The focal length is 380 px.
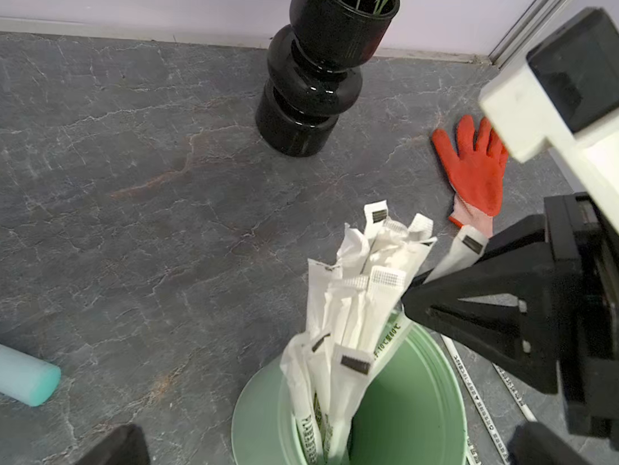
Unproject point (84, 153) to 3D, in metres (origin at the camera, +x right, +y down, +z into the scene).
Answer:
(-0.212, -0.069, 0.365)

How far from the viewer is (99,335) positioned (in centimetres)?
30.5

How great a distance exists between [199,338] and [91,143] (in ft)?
0.677

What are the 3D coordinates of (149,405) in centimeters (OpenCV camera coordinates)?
(-12.2, 12.4, 29.6)

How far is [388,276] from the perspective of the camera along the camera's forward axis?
15.6cm

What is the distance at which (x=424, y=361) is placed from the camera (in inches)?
8.07

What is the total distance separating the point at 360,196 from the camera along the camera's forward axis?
0.462m

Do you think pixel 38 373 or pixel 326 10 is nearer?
pixel 38 373

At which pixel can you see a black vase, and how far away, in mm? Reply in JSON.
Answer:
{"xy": [320, 72], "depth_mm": 353}

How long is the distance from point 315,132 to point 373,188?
0.107 m

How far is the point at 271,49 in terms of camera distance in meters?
0.375

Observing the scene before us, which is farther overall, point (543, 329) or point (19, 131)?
point (19, 131)

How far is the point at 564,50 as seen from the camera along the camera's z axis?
11.1 cm

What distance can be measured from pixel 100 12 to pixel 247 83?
17.5 centimetres

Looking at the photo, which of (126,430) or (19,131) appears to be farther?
(19,131)

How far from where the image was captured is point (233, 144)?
429mm

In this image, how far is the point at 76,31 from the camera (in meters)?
0.420

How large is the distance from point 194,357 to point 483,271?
25.0cm
